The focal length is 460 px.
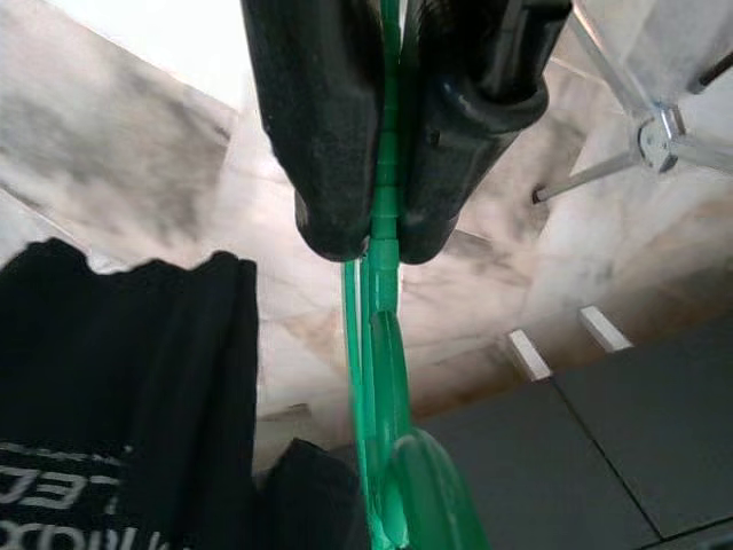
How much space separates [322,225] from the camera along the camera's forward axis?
7.6 centimetres

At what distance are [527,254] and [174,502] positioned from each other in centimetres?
85.4

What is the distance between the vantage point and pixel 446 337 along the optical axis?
3.611ft

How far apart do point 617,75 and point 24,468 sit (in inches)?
26.33

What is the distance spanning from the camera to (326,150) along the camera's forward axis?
0.198 feet

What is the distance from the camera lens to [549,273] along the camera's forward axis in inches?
40.79

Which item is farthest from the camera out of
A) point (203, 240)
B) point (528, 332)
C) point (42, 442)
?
point (528, 332)

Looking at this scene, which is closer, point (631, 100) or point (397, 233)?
point (397, 233)

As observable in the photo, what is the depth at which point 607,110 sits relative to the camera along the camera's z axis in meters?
0.822

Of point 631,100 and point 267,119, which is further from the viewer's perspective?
point 631,100

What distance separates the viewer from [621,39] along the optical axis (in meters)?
0.748

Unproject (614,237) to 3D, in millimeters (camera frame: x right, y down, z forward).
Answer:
(549, -94, 1010)

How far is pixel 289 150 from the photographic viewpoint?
0.205ft

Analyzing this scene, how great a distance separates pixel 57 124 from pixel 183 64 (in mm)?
206

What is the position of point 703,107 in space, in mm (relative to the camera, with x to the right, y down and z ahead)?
(627, -321, 849)

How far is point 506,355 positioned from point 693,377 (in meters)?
0.426

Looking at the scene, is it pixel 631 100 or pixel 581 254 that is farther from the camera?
pixel 581 254

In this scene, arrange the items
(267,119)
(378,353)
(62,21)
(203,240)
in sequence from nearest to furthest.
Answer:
(267,119), (378,353), (62,21), (203,240)

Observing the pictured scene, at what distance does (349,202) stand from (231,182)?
0.738 metres

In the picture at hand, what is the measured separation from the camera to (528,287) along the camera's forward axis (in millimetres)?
1049

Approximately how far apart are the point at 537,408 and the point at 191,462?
69.2 cm

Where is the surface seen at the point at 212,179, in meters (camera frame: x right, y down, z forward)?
(-0.250, -0.165, 0.749)

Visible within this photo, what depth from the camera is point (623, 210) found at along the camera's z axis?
0.966 metres
